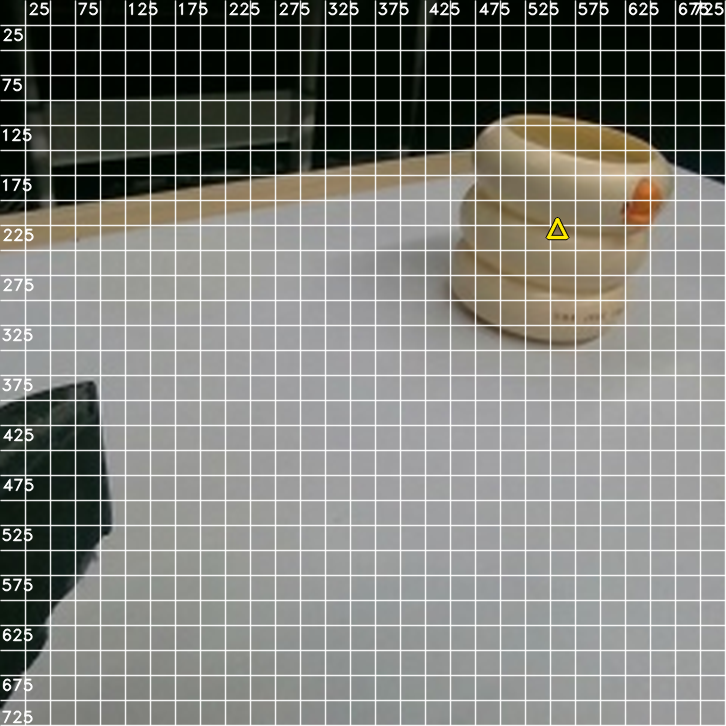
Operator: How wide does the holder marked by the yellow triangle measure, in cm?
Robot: 9.6
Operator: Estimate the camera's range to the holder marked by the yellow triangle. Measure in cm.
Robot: 31.5
